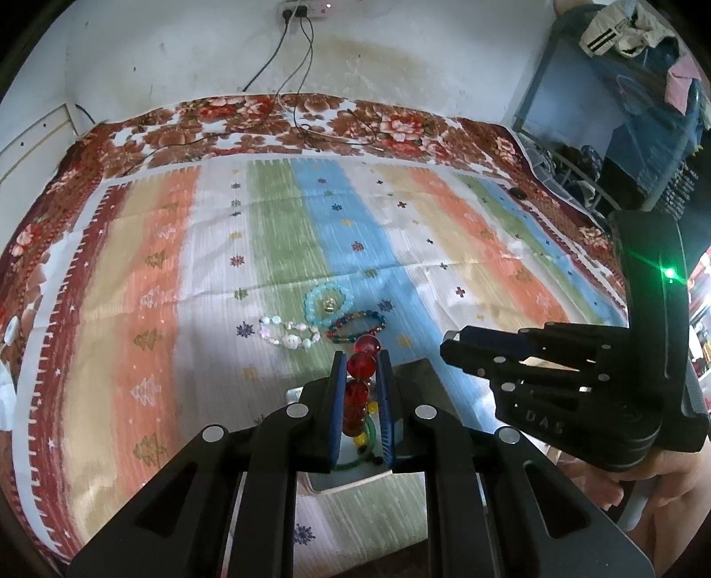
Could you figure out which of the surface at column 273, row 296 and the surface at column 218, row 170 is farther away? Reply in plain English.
Between the surface at column 273, row 296 and the surface at column 218, row 170, the more distant from the lens is the surface at column 218, row 170.
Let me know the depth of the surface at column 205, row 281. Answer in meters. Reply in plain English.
From the lens, the surface at column 205, row 281 is about 0.334 m away.
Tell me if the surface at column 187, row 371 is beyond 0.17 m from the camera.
Yes.
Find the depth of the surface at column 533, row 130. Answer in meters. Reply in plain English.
The depth at the surface at column 533, row 130 is 1.143 m.
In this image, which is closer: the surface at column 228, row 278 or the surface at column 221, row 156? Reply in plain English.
Between the surface at column 228, row 278 and the surface at column 221, row 156, the one closer to the camera is the surface at column 228, row 278.
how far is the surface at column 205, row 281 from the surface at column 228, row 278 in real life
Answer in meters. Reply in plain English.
The vector from the surface at column 228, row 278 to the surface at column 205, row 281 has a length of 0.033 m.
